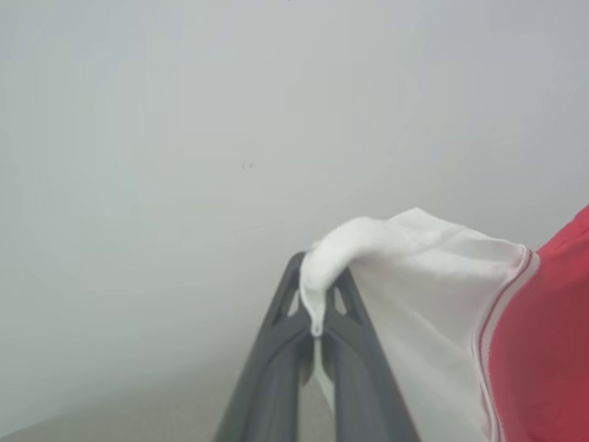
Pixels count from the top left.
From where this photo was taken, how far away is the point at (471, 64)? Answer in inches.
It's roughly 24.5 in from the lens.

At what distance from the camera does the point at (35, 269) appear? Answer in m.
I'd say 0.642 m.

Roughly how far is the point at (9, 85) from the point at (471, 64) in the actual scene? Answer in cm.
Roughly 67.6 cm in a straight line.

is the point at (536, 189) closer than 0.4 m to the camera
no

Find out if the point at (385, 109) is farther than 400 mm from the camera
yes

